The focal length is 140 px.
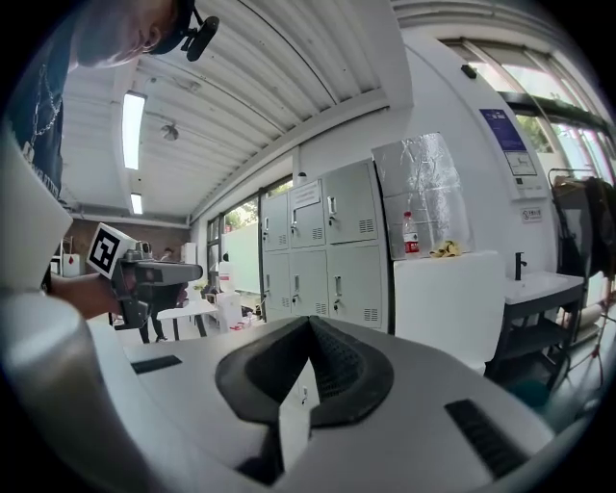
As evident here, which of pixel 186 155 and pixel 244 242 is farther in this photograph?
pixel 244 242

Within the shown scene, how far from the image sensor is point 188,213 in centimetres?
380.8

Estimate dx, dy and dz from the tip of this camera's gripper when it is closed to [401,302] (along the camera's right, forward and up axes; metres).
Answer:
(0.406, 0.438, -0.196)

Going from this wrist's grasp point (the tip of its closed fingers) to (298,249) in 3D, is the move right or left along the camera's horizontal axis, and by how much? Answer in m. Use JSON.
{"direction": "left", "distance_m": 0.064}

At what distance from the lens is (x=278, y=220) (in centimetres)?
107.5

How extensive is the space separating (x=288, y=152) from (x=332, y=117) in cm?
70.8

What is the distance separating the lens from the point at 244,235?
8.861 ft

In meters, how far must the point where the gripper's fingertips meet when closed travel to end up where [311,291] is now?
0.802

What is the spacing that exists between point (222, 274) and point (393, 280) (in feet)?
7.333

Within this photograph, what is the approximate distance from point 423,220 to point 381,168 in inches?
14.68

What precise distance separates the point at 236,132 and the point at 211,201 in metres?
2.009

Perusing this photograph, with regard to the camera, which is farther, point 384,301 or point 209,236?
point 209,236

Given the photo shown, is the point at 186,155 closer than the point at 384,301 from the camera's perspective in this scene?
No

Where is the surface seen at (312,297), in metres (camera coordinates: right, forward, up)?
(0.016, 0.867, -0.318)

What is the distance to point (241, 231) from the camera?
2795 millimetres

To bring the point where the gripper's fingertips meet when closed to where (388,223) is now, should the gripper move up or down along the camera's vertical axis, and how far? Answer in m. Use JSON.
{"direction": "up", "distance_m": 0.168}

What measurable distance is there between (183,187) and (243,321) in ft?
9.738

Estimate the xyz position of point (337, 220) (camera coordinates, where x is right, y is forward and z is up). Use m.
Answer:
(0.154, 0.798, 0.143)

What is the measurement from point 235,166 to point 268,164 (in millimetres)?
747

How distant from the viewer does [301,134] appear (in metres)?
1.443

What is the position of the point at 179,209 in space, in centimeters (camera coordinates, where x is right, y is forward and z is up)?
(-385.3, 338.8, 106.8)

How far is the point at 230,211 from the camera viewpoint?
10.383 feet

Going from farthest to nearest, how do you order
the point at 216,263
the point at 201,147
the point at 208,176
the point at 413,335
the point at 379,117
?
1. the point at 216,263
2. the point at 208,176
3. the point at 201,147
4. the point at 379,117
5. the point at 413,335

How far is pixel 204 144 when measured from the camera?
4.968ft

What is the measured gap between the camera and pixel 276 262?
1.060 m

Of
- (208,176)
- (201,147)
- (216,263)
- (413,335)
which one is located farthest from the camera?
(216,263)

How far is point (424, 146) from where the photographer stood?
58.6cm
